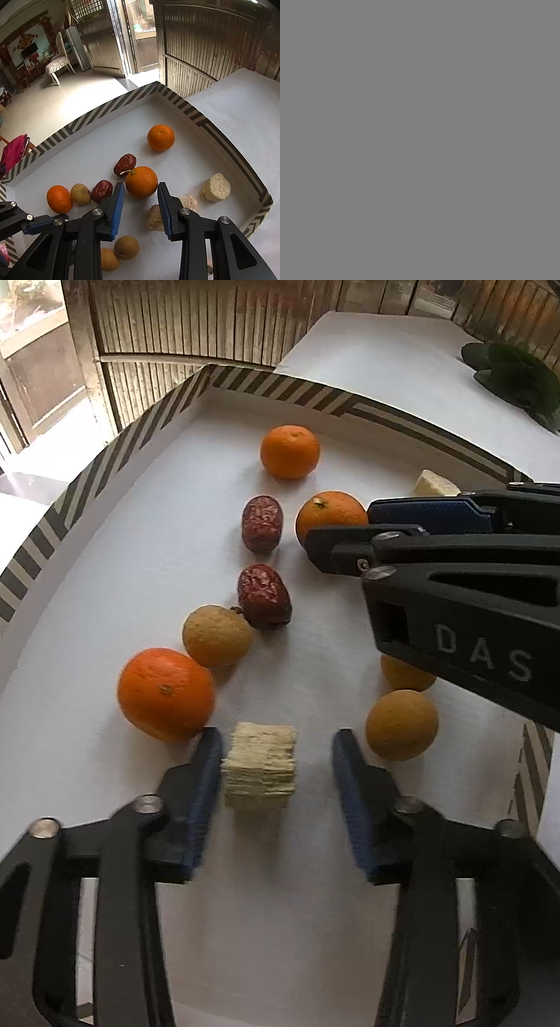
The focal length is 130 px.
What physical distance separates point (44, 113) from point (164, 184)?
7.101 feet

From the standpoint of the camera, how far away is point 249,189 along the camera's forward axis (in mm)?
103

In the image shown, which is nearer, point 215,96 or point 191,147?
point 191,147

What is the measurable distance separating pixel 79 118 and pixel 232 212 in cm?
22.2

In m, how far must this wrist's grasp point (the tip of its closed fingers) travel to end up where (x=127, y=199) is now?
0.020

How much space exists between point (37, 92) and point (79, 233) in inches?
132.20

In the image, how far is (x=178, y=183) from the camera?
0.135 metres

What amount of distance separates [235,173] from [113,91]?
5.516ft

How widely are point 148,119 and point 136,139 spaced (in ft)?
0.125

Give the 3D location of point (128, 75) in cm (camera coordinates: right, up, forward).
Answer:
(-16.0, 93.3, 174.3)

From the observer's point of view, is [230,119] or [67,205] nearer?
[67,205]

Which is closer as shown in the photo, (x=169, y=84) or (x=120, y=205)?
(x=120, y=205)

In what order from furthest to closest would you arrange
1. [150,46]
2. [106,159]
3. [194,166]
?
[150,46] → [106,159] → [194,166]

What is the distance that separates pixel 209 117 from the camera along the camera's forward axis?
185 millimetres

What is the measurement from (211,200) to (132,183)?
84 millimetres

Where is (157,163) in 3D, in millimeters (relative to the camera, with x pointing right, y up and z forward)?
(20, -27, 152)

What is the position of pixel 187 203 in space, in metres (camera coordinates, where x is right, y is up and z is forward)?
(0.043, -0.057, 0.106)

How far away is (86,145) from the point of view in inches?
7.07

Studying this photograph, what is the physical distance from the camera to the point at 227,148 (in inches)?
4.88

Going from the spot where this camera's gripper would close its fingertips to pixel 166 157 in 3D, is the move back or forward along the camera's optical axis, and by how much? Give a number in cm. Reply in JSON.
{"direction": "forward", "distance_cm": 2.9}

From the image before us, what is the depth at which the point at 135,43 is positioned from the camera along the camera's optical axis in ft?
4.613

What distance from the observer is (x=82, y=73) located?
214.8 centimetres

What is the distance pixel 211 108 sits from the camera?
0.641 feet

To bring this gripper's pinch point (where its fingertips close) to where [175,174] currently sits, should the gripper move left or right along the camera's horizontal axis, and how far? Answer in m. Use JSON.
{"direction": "right", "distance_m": 0.041}

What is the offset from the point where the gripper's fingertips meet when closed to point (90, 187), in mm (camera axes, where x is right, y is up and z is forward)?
(-59, -7, 19)

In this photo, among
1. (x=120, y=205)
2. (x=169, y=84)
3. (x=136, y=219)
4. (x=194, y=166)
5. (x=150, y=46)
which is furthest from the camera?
(x=150, y=46)

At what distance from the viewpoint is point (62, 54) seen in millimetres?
1957
